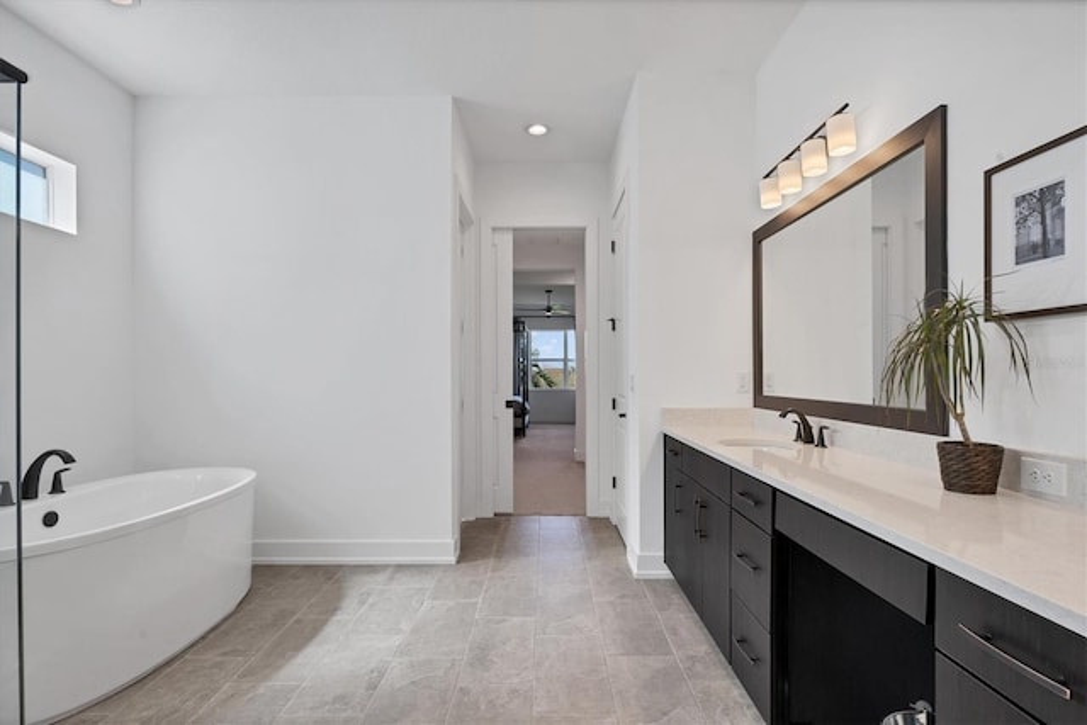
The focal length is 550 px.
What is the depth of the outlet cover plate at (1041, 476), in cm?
135.0
